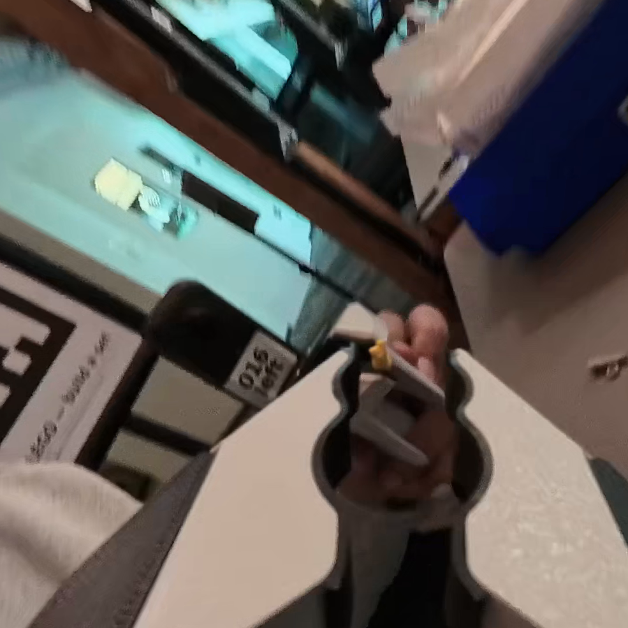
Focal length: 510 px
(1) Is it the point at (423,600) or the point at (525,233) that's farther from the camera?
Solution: The point at (525,233).
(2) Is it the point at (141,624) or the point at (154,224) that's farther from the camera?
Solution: The point at (154,224).
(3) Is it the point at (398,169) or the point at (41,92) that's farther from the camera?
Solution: The point at (41,92).
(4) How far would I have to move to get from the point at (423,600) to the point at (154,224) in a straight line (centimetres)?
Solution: 479.7 centimeters.
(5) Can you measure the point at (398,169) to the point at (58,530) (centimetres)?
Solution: 211.7 centimeters.
